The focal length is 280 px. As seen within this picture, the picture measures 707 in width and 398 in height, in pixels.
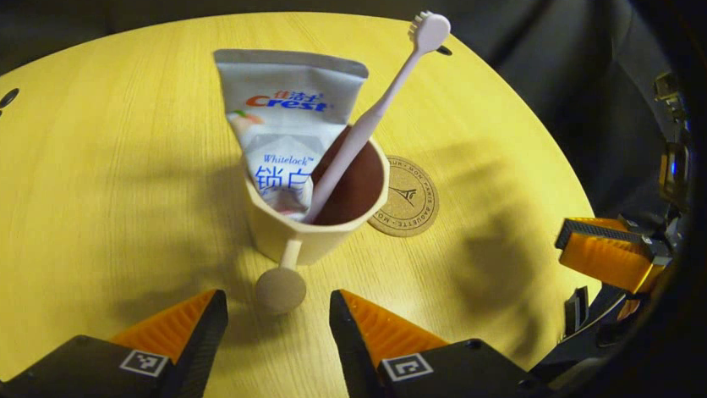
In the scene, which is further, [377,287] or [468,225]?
[468,225]

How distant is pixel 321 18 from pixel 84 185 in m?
0.482

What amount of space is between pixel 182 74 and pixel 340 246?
0.295 m

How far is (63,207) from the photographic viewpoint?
14.2 cm

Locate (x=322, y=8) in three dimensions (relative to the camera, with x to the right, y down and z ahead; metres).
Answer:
(-0.030, -0.391, 0.382)

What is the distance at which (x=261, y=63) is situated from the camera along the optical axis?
0.252 feet

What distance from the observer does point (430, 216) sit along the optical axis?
267mm

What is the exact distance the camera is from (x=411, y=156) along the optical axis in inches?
11.54

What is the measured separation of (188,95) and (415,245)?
300 millimetres

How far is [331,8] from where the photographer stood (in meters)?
0.384

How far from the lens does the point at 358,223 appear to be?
127mm

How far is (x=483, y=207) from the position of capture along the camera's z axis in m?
0.297

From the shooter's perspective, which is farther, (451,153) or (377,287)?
(451,153)

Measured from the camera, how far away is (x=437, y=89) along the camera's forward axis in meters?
0.379

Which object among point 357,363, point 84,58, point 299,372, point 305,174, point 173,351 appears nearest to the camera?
point 173,351

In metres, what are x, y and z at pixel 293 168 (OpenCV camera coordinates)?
(-0.025, -0.015, 0.112)

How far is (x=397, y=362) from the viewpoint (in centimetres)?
7.6

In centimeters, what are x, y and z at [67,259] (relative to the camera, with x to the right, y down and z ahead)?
(-23.8, 7.1, 12.9)

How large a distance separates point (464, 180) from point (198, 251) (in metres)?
0.289

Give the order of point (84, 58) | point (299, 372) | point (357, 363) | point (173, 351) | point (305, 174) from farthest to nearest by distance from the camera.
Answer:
point (84, 58) → point (299, 372) → point (305, 174) → point (357, 363) → point (173, 351)

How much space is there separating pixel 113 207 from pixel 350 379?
23.4 cm

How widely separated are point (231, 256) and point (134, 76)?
0.962 feet
